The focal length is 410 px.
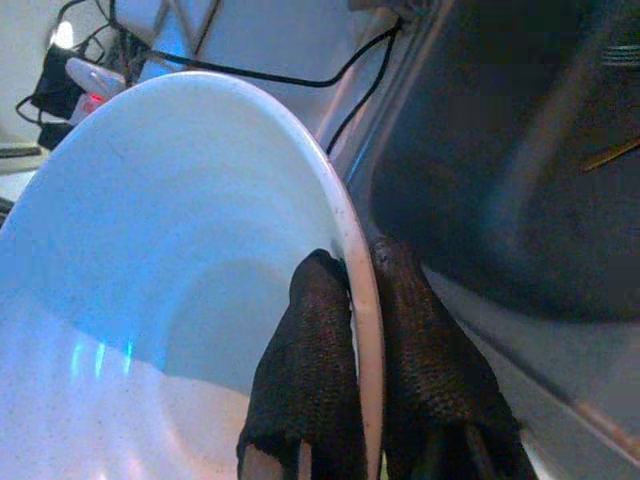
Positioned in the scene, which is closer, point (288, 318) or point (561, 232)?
point (288, 318)

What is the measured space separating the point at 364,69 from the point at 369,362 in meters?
0.463

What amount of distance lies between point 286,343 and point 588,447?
124mm

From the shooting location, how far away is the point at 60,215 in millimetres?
153

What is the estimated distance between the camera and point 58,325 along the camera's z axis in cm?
15.8

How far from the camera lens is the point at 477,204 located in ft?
1.385

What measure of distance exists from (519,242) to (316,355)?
0.390 m

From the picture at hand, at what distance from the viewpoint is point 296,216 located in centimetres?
12.1

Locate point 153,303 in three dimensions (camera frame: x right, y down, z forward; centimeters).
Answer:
(-6.8, 2.4, 16.3)

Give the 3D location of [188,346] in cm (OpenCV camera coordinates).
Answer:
(-5.1, 3.9, 15.5)

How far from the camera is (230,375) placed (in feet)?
0.463

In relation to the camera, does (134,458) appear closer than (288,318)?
No

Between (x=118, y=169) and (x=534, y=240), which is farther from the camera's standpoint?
(x=534, y=240)

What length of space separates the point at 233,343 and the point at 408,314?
9.0 centimetres

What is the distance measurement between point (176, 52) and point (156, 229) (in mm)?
323

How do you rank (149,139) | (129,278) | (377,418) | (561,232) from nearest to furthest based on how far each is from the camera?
(377,418) → (149,139) → (129,278) → (561,232)

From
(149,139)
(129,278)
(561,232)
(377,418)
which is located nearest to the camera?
(377,418)

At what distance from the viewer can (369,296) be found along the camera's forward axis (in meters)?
0.072

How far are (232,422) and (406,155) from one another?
338 millimetres

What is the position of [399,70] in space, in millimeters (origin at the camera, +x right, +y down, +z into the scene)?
(82, -183, 425)

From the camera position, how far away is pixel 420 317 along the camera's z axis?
6.8 centimetres

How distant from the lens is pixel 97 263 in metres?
0.161

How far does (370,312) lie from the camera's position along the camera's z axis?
0.071 meters
